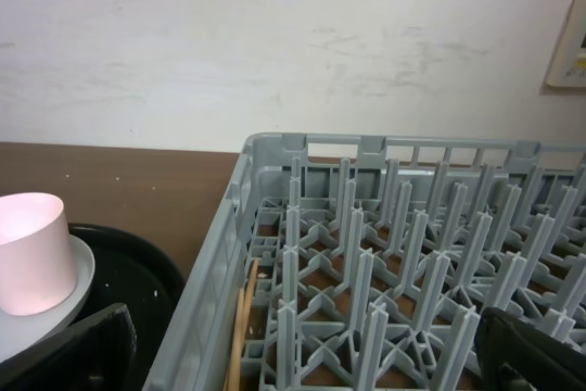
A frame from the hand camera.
Q1. Give the along-axis distance from the fingertip plane to the pink cup. Tell me briefly.
A1. The along-axis distance from the fingertips to the pink cup works out to 140 mm.

Q2. For the next grasp on the pink cup, shift left or shift right? Tell me briefly.
A2. In the photo, the pink cup is found to the left of the gripper.

